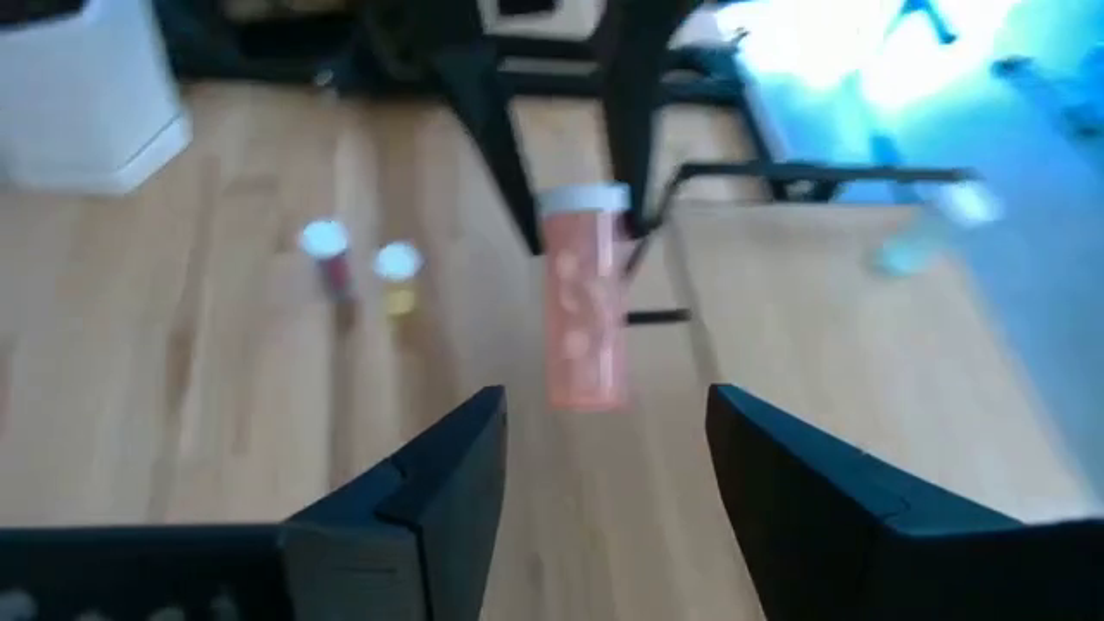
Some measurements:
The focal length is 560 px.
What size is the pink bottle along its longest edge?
5.4 centimeters end to end.
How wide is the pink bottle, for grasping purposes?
roughly 1.8 centimeters
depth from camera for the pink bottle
Roughly 12.9 centimeters.
